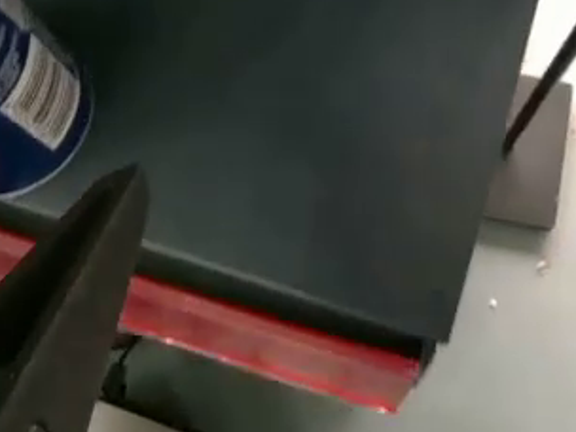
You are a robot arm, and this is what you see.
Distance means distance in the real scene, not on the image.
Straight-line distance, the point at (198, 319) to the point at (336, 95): 0.091 m.
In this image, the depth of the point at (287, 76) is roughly 0.221 m.
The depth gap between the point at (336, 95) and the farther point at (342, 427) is 0.899 m.
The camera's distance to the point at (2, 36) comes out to 0.168 m.
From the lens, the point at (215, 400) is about 1.092 m away.
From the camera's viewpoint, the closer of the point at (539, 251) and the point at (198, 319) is the point at (198, 319).
